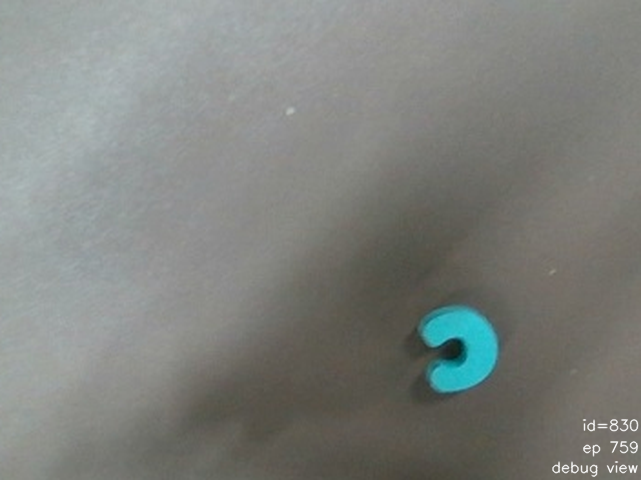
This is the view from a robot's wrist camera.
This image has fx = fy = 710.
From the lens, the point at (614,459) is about 22.2 cm away.
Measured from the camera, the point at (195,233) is 20.0 cm away.
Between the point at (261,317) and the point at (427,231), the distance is 5.4 cm.
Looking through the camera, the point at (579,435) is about 22.0 cm away.
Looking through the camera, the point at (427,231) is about 20.6 cm away.
